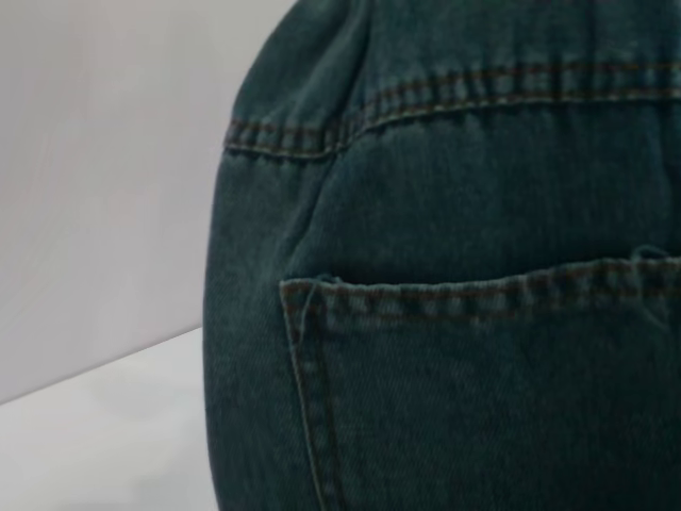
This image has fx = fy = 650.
pixel (126, 150) depth estimate: 47.0cm
pixel (26, 427) depth (from camera): 41.3cm
depth margin pixel (204, 139) over pixel (43, 428): 13.2cm
pixel (35, 391) distance to camera: 46.2cm
pixel (163, 49) depth (from camera): 46.7cm
